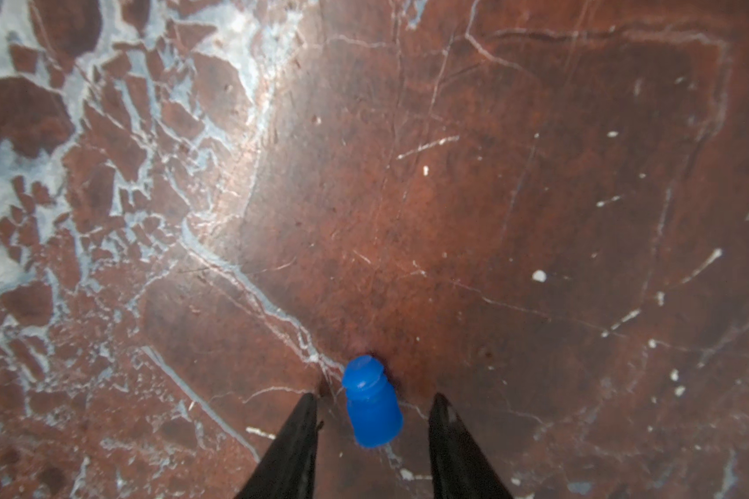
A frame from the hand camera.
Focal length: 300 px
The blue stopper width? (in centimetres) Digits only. 1.5
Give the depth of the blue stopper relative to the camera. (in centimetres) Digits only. 8.8
